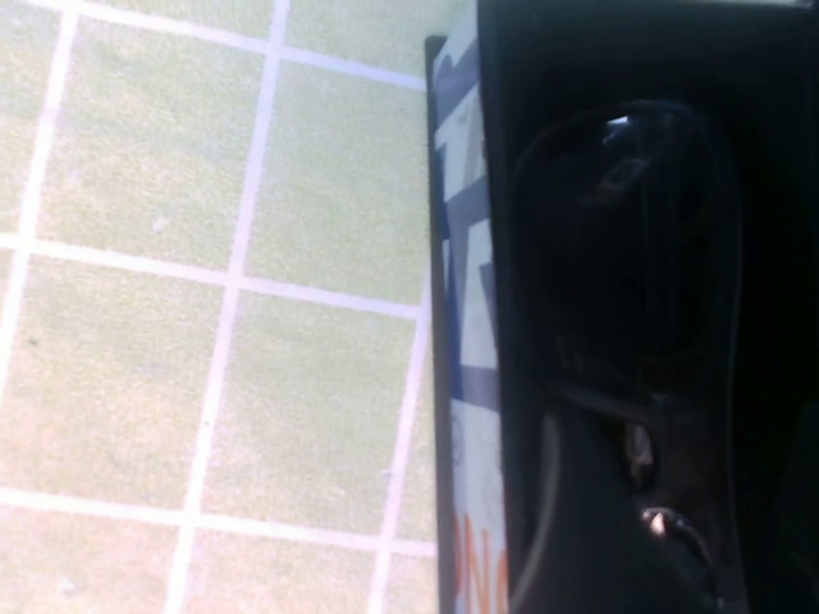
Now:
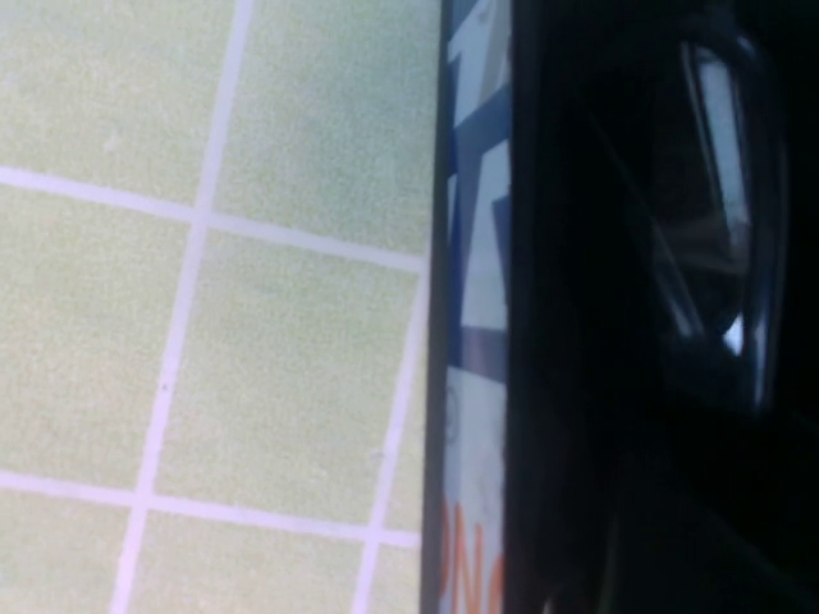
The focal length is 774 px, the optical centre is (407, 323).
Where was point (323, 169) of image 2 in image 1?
[333, 237]
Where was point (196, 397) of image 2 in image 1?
[233, 430]
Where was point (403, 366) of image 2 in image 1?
[405, 398]
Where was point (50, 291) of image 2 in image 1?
[112, 346]
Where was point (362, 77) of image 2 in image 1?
[363, 160]
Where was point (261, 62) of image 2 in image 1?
[280, 152]
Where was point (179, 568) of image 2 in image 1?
[222, 577]
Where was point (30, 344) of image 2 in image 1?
[95, 391]
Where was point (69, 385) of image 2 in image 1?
[128, 424]
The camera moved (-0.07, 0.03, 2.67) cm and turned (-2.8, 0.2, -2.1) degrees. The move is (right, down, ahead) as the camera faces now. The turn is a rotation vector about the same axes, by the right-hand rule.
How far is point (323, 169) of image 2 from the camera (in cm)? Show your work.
In image 1: (333, 237)
Lens distortion: small
Without the rotation = (333, 237) rotated by (2.8, -0.2, 2.1) degrees = (334, 196)
Shift in y = 196 - 169 = 27 px
Pixels from centre = 196 - 323 = -127 px
Depth = (focal length * move down - pixels from centre * move ahead) / shift = (774 * 0.03 - (-127) * 2.67) / 27 = (23.22 - (-339.09)) / 27 = 362.31 / 27 = 13.4 cm
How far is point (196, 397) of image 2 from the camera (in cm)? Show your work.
In image 1: (233, 430)
Lens distortion: small
Without the rotation = (233, 430) rotated by (2.8, -0.2, 2.1) degrees = (228, 385)
Shift in x = 228 - 196 = 32 px
Pixels from centre = 228 - 407 = -179 px
Depth = (focal length * move right - pixels from centre * move ahead) / shift = (774 * (-0.07) - (-179) * 2.67) / 32 = (-54.18 - (-477.93)) / 32 = 423.75 / 32 = 13.2 cm
